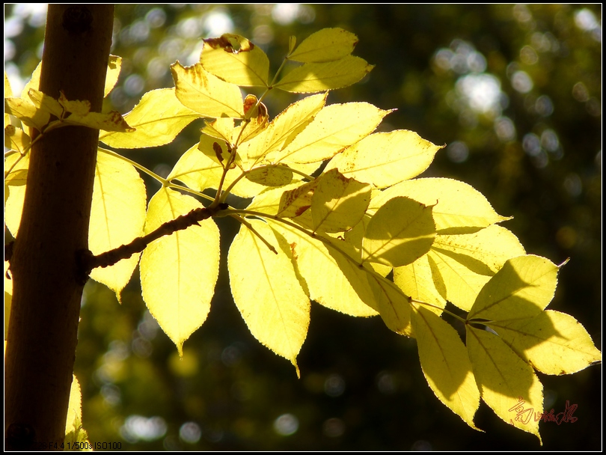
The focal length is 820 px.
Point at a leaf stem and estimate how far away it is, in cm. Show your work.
Location: (338, 249)
Opposite edges: (230, 209), (464, 321)
Apparent size = √((464 − 230)² + (321 − 209)²) = 259 px
Actual size ≈ 10.0 cm
Depth = focal length × actual size ÷ apparent size = 820 × 10.0 ÷ 259 = 31.7 cm
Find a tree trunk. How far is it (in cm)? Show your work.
Location: (55, 235)
Opposite edges: (28, 447), (82, 7)
Apparent size = √((82 − 28)² + (447 − 7)²) = 443 px
Actual size ≈ 17.5 cm
Depth = focal length × actual size ÷ apparent size = 820 × 17.5 ÷ 443 = 32.4 cm
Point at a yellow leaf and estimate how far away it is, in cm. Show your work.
Location: (179, 268)
Opposite edges: (176, 191), (182, 355)
Apparent size = √((182 − 176)² + (355 − 191)²) = 164 px
Actual size ≈ 7.2 cm
Depth = focal length × actual size ÷ apparent size = 820 × 7.2 ÷ 164 = 36.0 cm
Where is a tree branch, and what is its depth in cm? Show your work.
Location: (144, 240)
Opposite edges: (80, 269), (227, 204)
Apparent size = √((227 − 80)² + (269 − 204)²) = 161 px
Actual size ≈ 6.4 cm
Depth = focal length × actual size ÷ apparent size = 820 × 6.4 ÷ 161 = 32.6 cm
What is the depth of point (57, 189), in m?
0.327
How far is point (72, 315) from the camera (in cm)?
32.3
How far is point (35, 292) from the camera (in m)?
0.319
